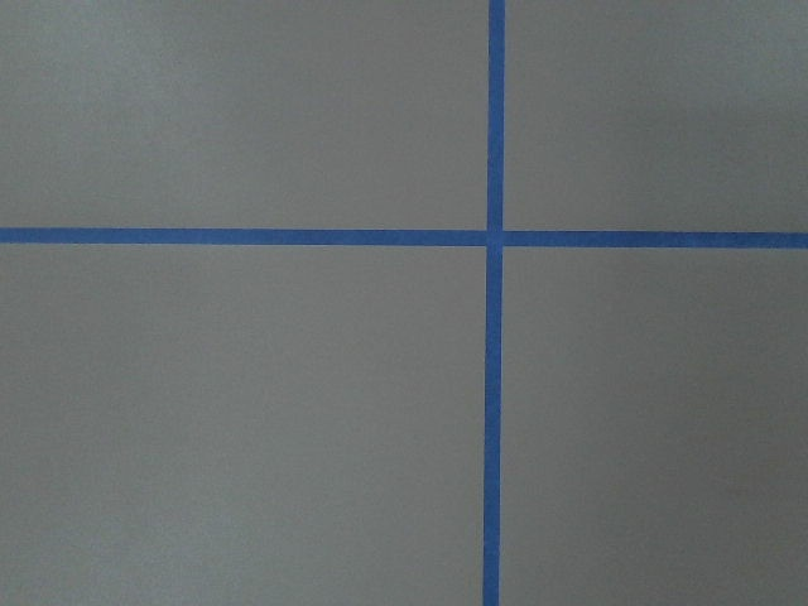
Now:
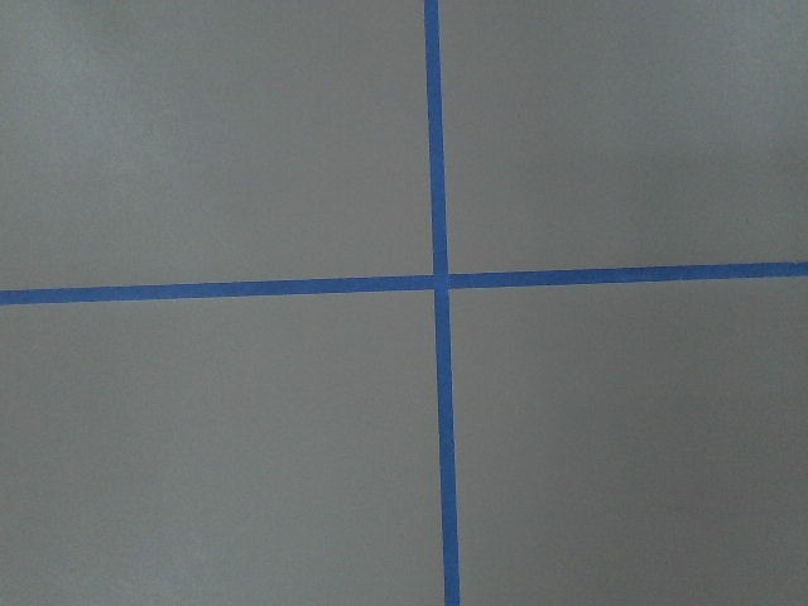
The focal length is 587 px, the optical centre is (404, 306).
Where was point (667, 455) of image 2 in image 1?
[729, 435]
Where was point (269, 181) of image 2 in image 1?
[310, 119]
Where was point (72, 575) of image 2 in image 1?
[86, 533]
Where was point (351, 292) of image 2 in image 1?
[396, 245]
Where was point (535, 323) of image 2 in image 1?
[595, 288]
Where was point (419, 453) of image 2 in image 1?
[462, 422]
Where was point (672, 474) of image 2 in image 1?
[733, 455]
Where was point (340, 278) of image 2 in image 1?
[384, 229]
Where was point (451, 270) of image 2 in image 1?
[506, 226]
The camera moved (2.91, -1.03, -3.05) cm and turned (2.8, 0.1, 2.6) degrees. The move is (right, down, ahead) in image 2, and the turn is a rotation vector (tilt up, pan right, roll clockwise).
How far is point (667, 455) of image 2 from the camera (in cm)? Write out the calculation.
Same point in image 1: (729, 435)
Lens distortion: small
Corrected for the turn = (729, 435) rotated by (-2.8, -0.1, -2.6) degrees = (738, 450)
Shift in x = 738 - 667 = 71 px
Pixels from centre = 738 - 404 = 334 px
Depth = (focal length · move right - pixels from centre · move ahead) / shift = (587 · 2.91 - 334 · (-3.05)) / 71 = (1708.17 - (-1018.7)) / 71 = 2726.87 / 71 = 38.4 cm
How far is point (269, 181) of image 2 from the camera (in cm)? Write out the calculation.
Same point in image 1: (310, 119)
Lens distortion: small
Corrected for the turn = (310, 119) rotated by (-2.8, -0.1, -2.6) degrees = (303, 154)
Shift in x = 303 - 269 = 34 px
Pixels from centre = 303 - 404 = -101 px
Depth = (focal length · move right - pixels from centre · move ahead) / shift = (587 · 2.91 - (-101) · (-3.05)) / 34 = (1708.17 - 308.05) / 34 = 1400.12 / 34 = 41.2 cm
